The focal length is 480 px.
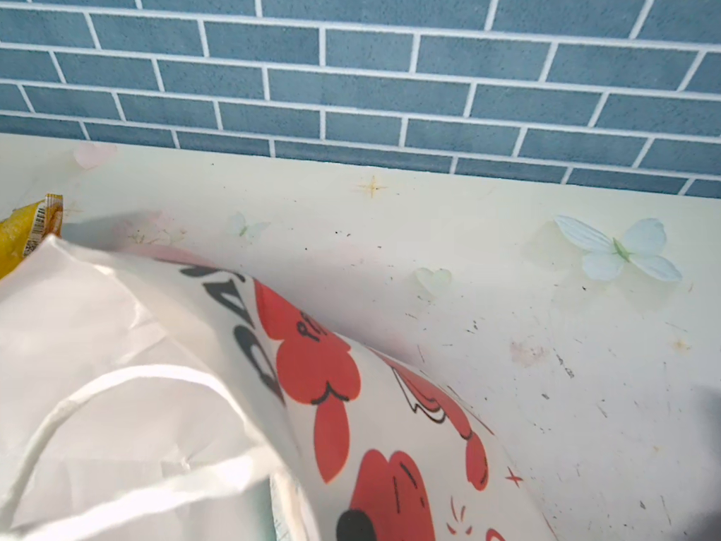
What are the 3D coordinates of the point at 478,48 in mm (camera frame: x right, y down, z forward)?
(108, -192, 490)

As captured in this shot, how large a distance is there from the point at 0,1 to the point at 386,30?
0.401 metres

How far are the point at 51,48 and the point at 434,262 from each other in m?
0.470

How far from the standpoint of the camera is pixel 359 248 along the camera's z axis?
0.476 meters

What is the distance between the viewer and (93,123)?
0.577 m

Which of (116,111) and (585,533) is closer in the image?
(585,533)

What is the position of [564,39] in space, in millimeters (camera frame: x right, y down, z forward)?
(181, -192, 481)

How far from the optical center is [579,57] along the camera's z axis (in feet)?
1.616

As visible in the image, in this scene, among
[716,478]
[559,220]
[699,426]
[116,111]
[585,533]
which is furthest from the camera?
[116,111]

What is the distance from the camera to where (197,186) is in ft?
1.708

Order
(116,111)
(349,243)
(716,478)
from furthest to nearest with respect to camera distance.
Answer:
(116,111) → (349,243) → (716,478)

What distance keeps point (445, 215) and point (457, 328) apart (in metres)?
0.136

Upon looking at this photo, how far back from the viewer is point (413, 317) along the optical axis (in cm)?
42.7

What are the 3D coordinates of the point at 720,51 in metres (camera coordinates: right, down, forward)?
(0.312, -0.176, 0.482)

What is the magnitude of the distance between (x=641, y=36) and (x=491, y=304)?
0.258m

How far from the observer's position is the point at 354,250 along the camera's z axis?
0.474 meters

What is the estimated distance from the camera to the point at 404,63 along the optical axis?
505 millimetres

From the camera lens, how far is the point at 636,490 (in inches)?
13.58

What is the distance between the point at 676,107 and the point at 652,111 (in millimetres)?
19

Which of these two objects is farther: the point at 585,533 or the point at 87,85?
the point at 87,85

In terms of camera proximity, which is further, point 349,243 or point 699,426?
point 349,243

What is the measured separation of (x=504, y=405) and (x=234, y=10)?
1.381 ft

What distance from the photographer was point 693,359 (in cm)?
42.2
